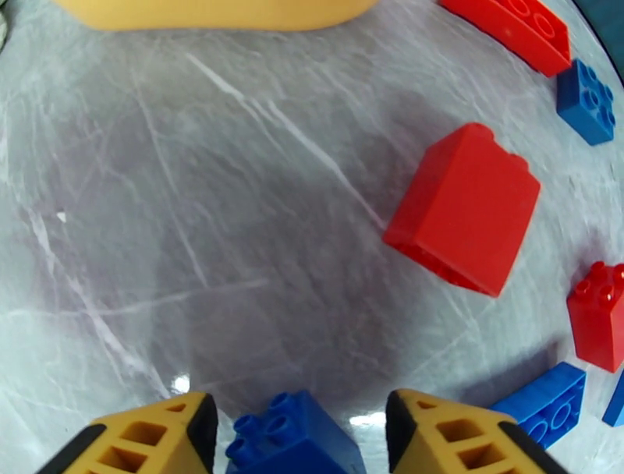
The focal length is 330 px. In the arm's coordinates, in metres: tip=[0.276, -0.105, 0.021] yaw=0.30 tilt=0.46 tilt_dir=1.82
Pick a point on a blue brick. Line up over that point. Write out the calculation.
Blue brick: pixel (292, 441)
Spot straight below the gripper: (310, 405)
Offset right in the picture ≈ -0.006 m
Offset up in the picture ≈ -0.006 m
Picture right, in the arm's axes = (cos(yaw), sin(yaw)) = (cos(0.30), sin(0.30)) = (0.955, 0.296)
Picture up, in the arm's axes = (-sin(yaw), cos(yaw)) = (-0.296, 0.955)
Move = offset right × picture right + offset up × picture up = -0.006 × (0.955, 0.296) + (-0.006) × (-0.296, 0.955) = (-0.004, -0.008) m
Goal = tip + move = (0.276, -0.105) + (-0.004, -0.008) = (0.272, -0.113) m
Length of the move = √((-0.004)² + (-0.008)²) = 0.009 m
Already lined up (within 0.02 m)? 0.009 < 0.02, so yes
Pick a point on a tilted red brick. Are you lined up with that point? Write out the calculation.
Tilted red brick: pixel (464, 209)
Spot straight below the gripper: (310, 405)
Offset right in the picture ≈ 0.038 m
Offset up in the picture ≈ 0.058 m
Picture right, in the arm's axes = (cos(yaw), sin(yaw)) = (cos(0.30), sin(0.30)) = (0.955, 0.296)
Picture up, in the arm's axes = (-sin(yaw), cos(yaw)) = (-0.296, 0.955)
Move = offset right × picture right + offset up × picture up = 0.038 × (0.955, 0.296) + 0.058 × (-0.296, 0.955) = (0.019, 0.067) m
Goal = tip + move = (0.276, -0.105) + (0.019, 0.067) = (0.295, -0.038) m
Length of the move = √(0.019² + 0.067²) = 0.070 m
Lined up (within 0.02 m)? 0.070 ≥ 0.02, so no
